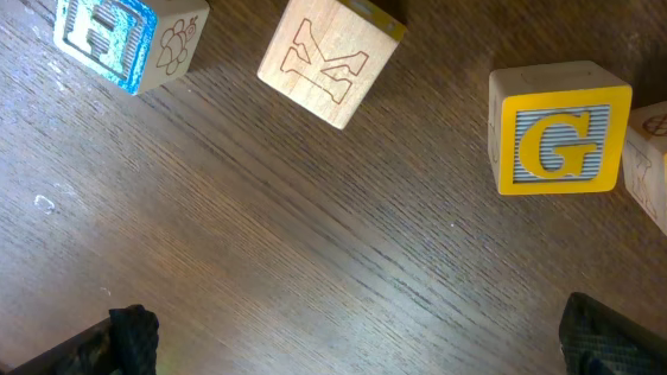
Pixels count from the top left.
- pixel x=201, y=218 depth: 19 cm
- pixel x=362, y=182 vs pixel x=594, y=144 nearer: pixel x=594, y=144
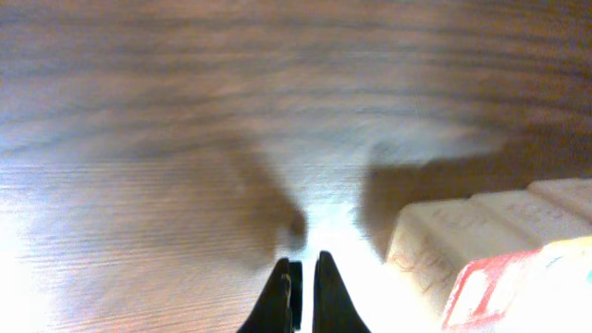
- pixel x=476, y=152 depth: 11 cm
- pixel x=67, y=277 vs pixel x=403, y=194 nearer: pixel x=67, y=277
